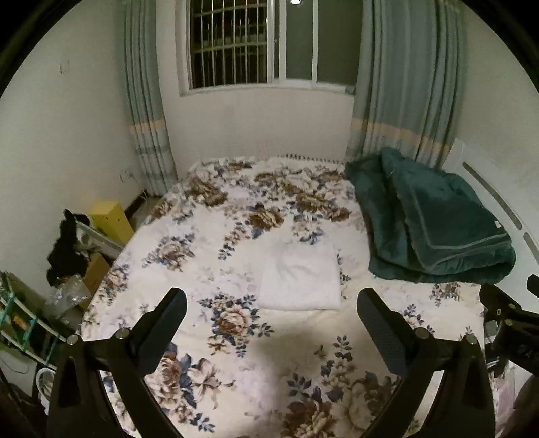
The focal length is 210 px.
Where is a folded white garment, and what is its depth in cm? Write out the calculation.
Position in the image: (302, 281)
Opposite edges: (262, 277), (339, 277)
Apparent size = 339 − 262 = 77 px
Real size ≈ 24.1 cm
Distance = focal length × real size ÷ apparent size = 210 × 24.1 ÷ 77 = 65.7 cm
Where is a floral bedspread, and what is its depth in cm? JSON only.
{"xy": [236, 354], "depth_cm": 47.2}
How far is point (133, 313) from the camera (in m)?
0.533
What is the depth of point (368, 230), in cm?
81.8
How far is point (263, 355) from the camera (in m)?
0.474
